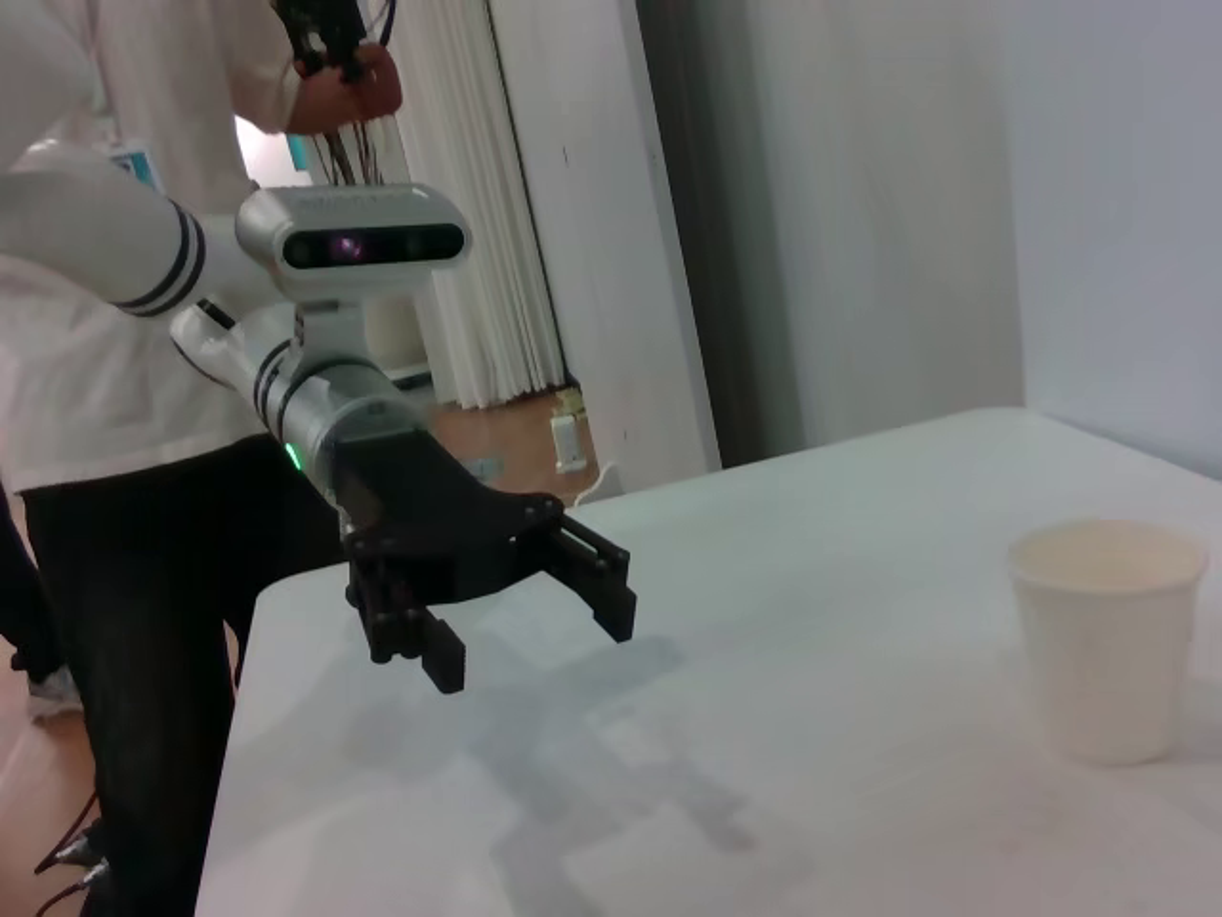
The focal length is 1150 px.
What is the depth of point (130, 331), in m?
1.007
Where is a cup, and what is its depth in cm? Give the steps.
Pixel: (1104, 591)
Opposite edges: (1108, 522), (1108, 763)
Span in the image = 763 - 522 = 241 px
Actual span ≈ 10.0 cm
Distance from the camera = focal length · actual span / span in the image = 1150 · 10.0 / 241 = 47.7 cm
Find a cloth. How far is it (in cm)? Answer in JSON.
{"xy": [100, 396], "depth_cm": 101.1}
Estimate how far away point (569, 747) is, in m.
0.551
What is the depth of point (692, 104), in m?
2.317
